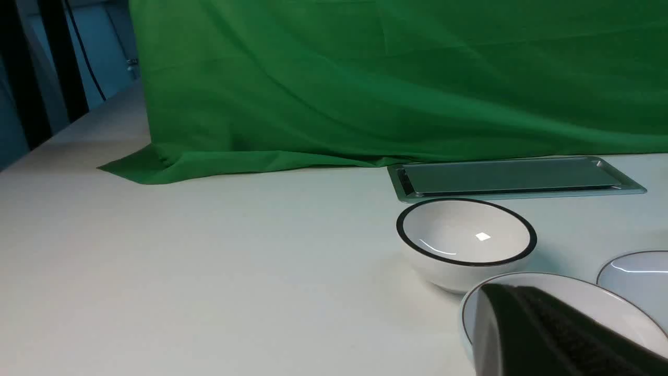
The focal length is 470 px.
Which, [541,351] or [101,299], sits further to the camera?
[101,299]

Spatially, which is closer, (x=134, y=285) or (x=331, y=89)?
(x=134, y=285)

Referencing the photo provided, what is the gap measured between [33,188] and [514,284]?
24.15 inches

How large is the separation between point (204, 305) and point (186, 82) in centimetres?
34.6

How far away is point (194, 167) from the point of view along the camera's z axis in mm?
638

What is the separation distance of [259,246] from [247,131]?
0.228 metres

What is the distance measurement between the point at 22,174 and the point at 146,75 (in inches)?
9.66

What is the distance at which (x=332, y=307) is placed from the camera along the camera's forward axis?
391 millimetres

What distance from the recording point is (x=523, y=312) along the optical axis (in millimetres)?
99

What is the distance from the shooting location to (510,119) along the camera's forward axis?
0.652 m

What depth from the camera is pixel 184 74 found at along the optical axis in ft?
2.050

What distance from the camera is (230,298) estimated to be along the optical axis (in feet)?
1.333

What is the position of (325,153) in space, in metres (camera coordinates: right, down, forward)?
(-0.015, -0.057, 0.664)

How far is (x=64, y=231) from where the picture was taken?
52.7 cm

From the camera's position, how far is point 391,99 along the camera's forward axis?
0.637m

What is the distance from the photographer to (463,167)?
643mm

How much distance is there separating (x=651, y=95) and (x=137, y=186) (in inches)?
27.87

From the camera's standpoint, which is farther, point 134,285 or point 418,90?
point 418,90

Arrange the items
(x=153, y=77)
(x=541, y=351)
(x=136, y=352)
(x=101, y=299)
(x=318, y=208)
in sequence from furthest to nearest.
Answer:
(x=153, y=77) > (x=318, y=208) > (x=101, y=299) > (x=136, y=352) > (x=541, y=351)

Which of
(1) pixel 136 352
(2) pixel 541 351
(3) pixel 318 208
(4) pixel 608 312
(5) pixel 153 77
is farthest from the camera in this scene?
(5) pixel 153 77

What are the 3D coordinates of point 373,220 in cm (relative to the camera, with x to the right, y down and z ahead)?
(4.2, 2.9, 52.5)

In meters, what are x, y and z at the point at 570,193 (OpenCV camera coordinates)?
(0.280, -0.001, 0.566)

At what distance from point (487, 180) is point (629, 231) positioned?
17.0 centimetres
